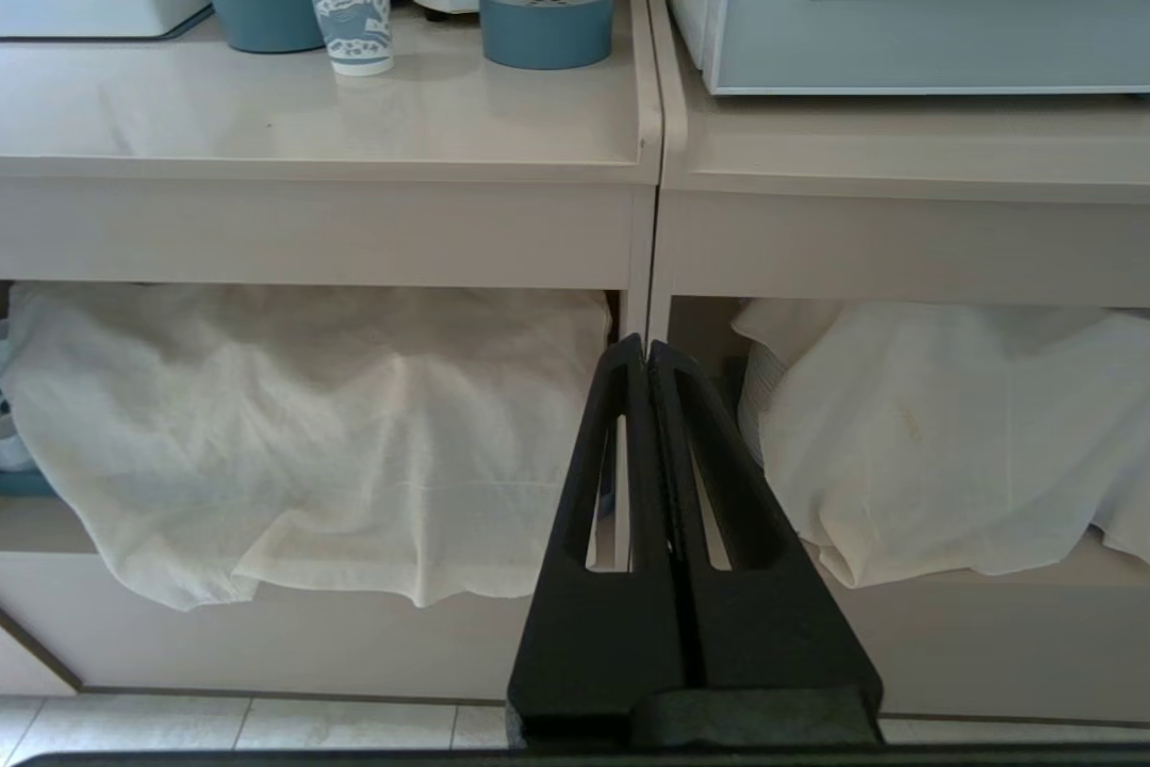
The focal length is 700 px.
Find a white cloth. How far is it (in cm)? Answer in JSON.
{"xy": [975, 429], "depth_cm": 72.7}
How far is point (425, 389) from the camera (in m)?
0.734
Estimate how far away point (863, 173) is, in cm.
45.6
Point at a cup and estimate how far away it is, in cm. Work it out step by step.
Position in the image: (370, 49)
Edges: (324, 38), (390, 35)
Size in pixels = √((390 − 324)² + (38 − 35)²) = 66 px
True size ≈ 5.3 cm
Depth = focal length × true size / size in pixels = 700 × 5.3 / 66 = 56.2 cm
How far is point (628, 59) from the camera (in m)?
0.602
